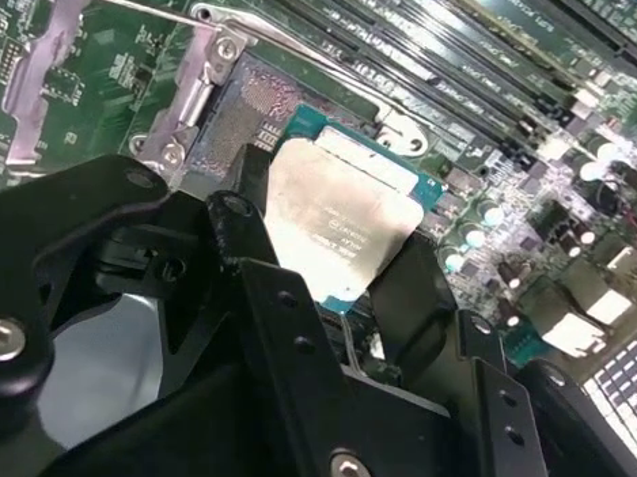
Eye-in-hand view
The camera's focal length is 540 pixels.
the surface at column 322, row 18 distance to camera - 0.191 m
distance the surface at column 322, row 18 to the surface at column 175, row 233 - 0.119 m
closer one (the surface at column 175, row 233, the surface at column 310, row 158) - the surface at column 175, row 233
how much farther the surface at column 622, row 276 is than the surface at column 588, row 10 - 0.050 m
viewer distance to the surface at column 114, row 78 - 0.199 m
